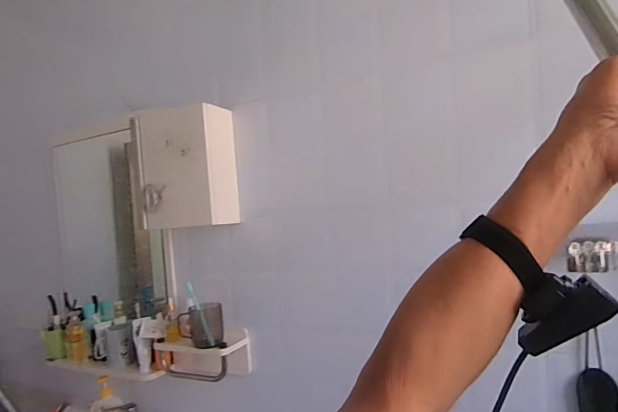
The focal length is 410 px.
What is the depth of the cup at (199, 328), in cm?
104.5
